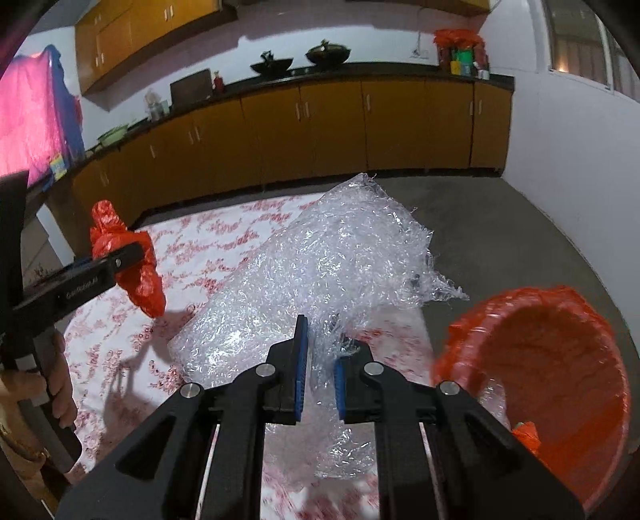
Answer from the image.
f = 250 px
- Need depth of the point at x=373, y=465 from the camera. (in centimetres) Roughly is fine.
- Roughly 12cm from the viewpoint.
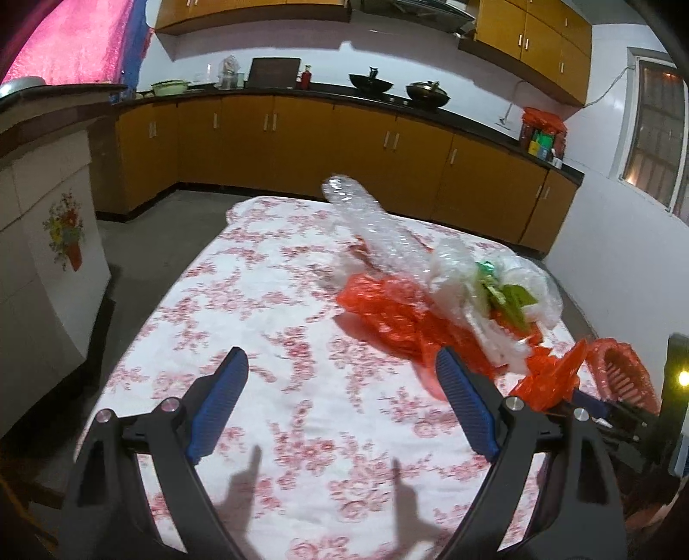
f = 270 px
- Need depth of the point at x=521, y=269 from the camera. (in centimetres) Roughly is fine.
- Roughly 21cm from the viewpoint.
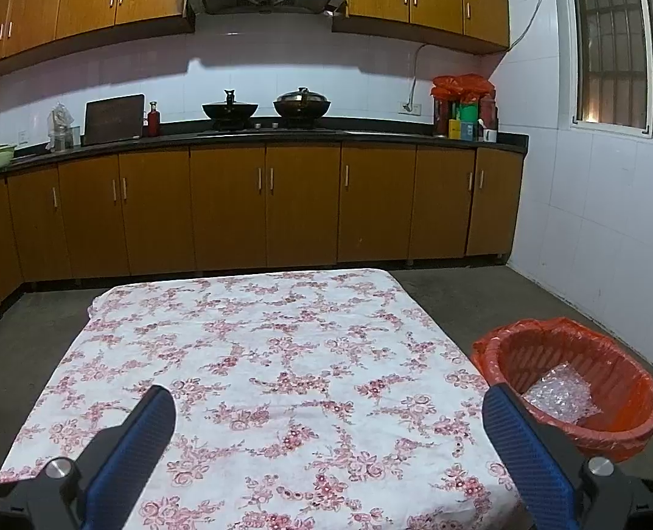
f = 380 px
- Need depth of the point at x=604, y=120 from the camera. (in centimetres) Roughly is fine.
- Roughly 155cm from the viewpoint.
